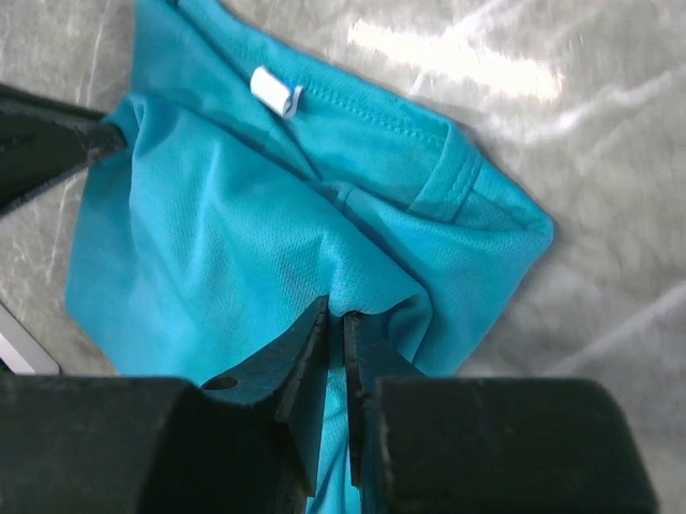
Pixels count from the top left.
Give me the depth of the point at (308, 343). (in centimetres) 10.4 cm
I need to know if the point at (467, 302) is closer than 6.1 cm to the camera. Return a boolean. false
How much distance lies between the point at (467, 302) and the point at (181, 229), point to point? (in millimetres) 121 mm
